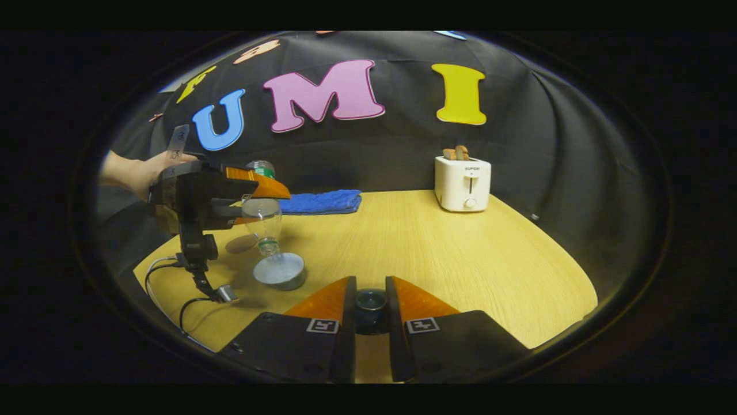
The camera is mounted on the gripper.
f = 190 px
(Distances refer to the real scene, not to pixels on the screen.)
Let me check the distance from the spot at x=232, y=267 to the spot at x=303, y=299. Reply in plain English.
The distance of the spot at x=232, y=267 from the spot at x=303, y=299 is about 20.2 cm.

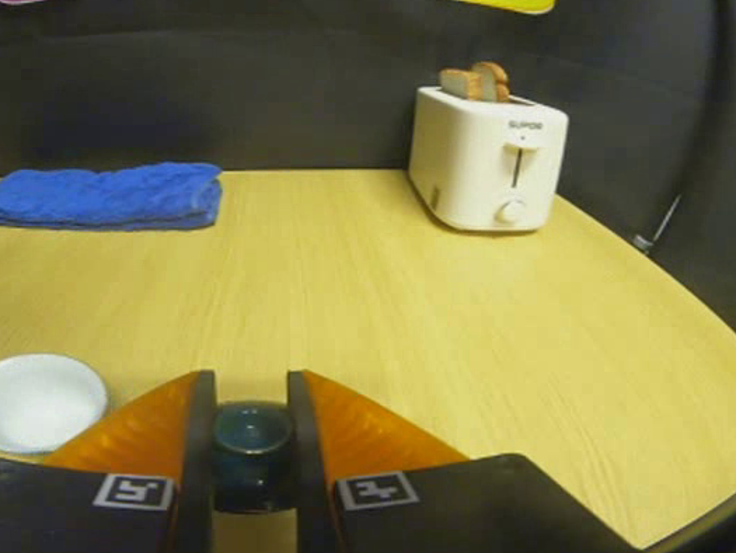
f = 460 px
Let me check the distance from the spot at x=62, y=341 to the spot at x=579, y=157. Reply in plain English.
The distance of the spot at x=62, y=341 from the spot at x=579, y=157 is about 74.2 cm.

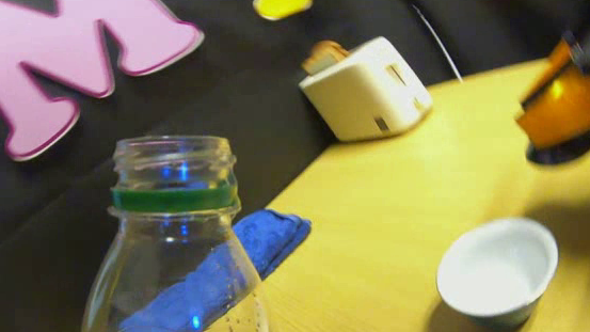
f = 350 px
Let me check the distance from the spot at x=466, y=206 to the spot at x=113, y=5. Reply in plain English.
The distance of the spot at x=466, y=206 from the spot at x=113, y=5 is about 56.2 cm.

